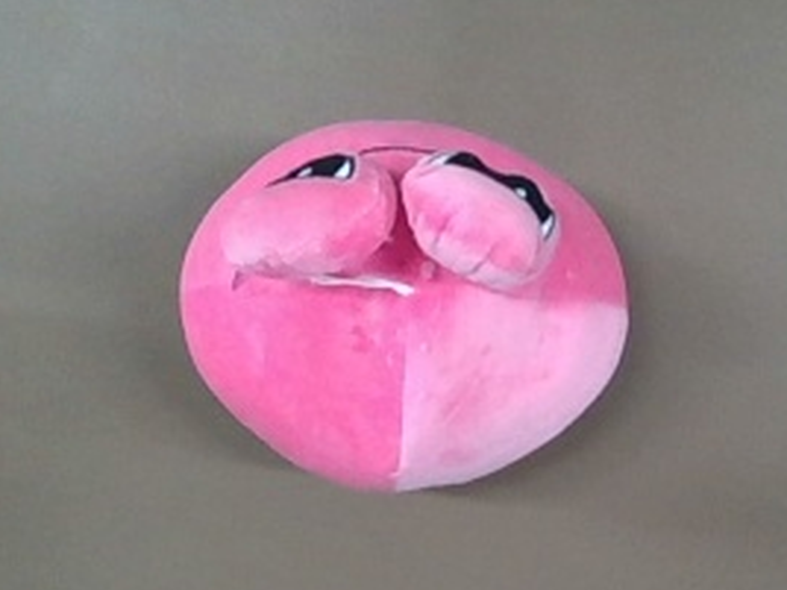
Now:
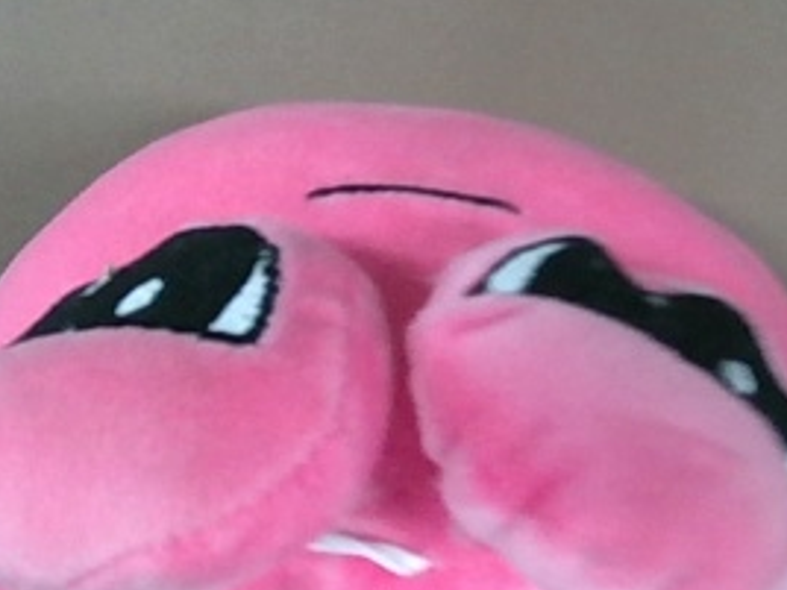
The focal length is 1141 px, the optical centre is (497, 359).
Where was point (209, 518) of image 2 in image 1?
[339, 228]
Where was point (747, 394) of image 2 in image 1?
[524, 197]
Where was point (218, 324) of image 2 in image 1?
[336, 175]
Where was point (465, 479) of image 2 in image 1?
[421, 223]
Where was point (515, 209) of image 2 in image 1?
[446, 152]
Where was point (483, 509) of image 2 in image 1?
[427, 233]
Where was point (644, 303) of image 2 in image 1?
[490, 171]
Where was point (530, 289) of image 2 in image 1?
[445, 163]
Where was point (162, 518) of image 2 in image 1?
[323, 228]
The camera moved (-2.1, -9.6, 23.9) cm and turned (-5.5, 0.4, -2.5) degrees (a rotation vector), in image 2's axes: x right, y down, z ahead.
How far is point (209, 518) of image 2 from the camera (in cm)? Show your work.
Same point in image 1: (339, 228)
Lens distortion: small
Corrected for the turn = (339, 228) rotated by (5.5, -0.4, 2.5) degrees = (337, 108)
Disparity in y = 108 − 518 = -410 px
Pixels from centre = 108 − 359 = -251 px
Depth = (focal length × move down − pixels from centre × move ahead) ÷ disparity = (1141 × (-9.6) − (-251) × 23.9) ÷ (-410) = (-10953.6 − (-5998.9)) ÷ (-410) = -4954.7 ÷ (-410) = 12.1 cm
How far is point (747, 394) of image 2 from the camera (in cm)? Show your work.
Same point in image 1: (524, 197)
Lens distortion: small
Corrected for the turn = (524, 197) rotated by (5.5, -0.4, 2.5) degrees = (526, 85)
Disparity in y = 85 − 394 = -309 px
Pixels from centre = 85 − 359 = -274 px
Depth = (focal length × move down − pixels from centre × move ahead) ÷ disparity = (1141 × (-9.6) − (-274) × 23.9) ÷ (-309) = (-10953.6 − (-6548.6)) ÷ (-309) = -4405 ÷ (-309) = 14.3 cm
